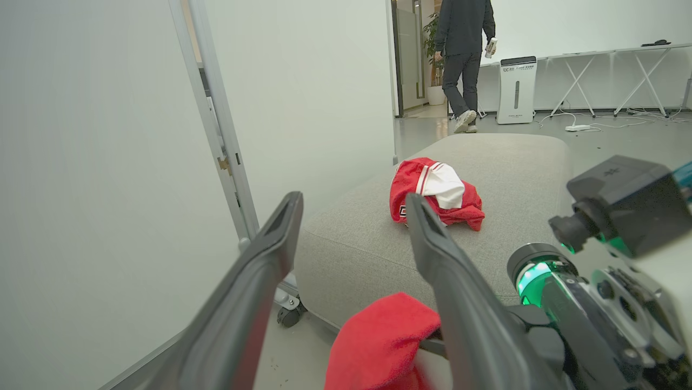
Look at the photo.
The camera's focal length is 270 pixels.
Prompt: What's the range from the camera to the surface at (366, 53) (cm)? Reply in plain English.
Response: The depth at the surface at (366, 53) is 120.8 cm.

Prompt: Tell me the distance from the viewpoint to the surface at (378, 231). Report lengths in cm. Reply in plain English.
Response: From the viewpoint of this photo, the surface at (378, 231) is 55.2 cm away.

Prompt: How much farther into the scene does the seat seen at (513, 162) lie than the jersey seen at (433, 192) (cm)? Reply in plain English.
Response: The depth offset of the seat seen at (513, 162) relative to the jersey seen at (433, 192) is 31.4 cm.

Prompt: Of the white appliance seen at (516, 90) and the surface at (148, 363), which lies nearer to the camera? Reply in plain English.
Response: Comparing the white appliance seen at (516, 90) and the surface at (148, 363), the smaller distance from the camera belongs to the surface at (148, 363).

Prompt: How far into the scene is the surface at (630, 40), counting from the camera (cm)? Reply in plain English.
Response: The camera is separated from the surface at (630, 40) by 243.2 cm.

Prompt: Identify whichever of the surface at (188, 195) and the surface at (524, 64) lies farther from the camera. Reply in plain English.
Response: From the camera's viewpoint, the farther of the surface at (188, 195) and the surface at (524, 64) is the surface at (524, 64).

Prompt: Determine whether the surface at (484, 303) is located at a distance greater than 3.5 cm from the camera. Return a boolean.
Response: true

